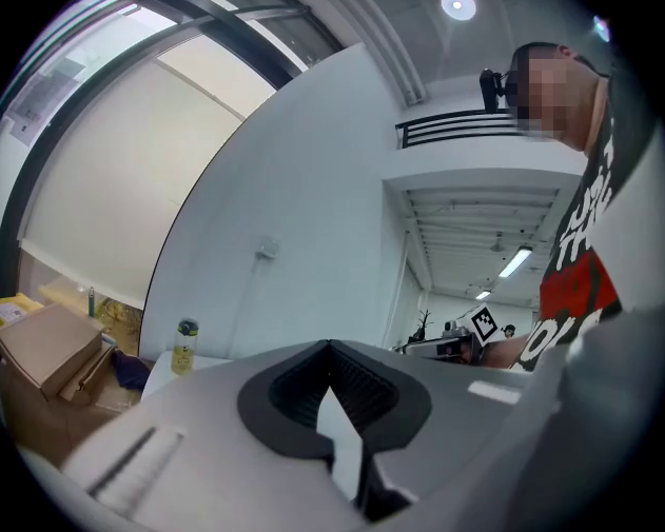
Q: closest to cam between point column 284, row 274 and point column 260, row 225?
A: Point column 260, row 225.
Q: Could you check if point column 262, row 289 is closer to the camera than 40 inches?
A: Yes.
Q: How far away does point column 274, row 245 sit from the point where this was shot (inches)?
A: 26.4 inches.
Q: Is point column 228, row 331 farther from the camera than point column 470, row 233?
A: No.
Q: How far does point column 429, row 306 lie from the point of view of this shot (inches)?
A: 181.1 inches.
